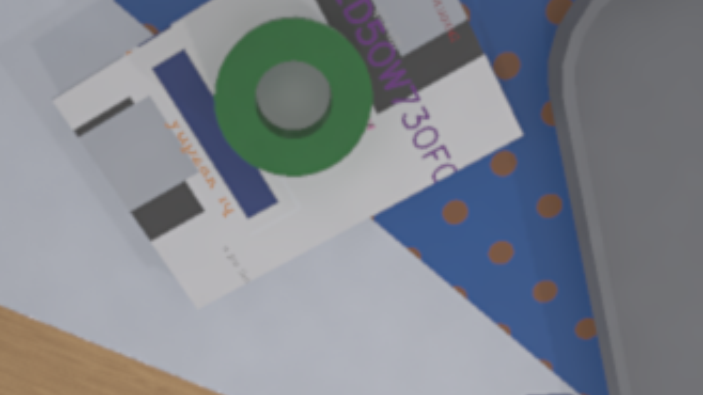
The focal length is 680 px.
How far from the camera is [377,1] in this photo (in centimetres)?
28.6

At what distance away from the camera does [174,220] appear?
308 millimetres

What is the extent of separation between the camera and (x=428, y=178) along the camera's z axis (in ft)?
1.024

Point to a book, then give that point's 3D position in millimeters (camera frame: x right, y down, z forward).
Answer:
(242,206), at (-50, 4, 309)

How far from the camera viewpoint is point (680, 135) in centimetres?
32.5

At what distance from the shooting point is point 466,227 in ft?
1.095
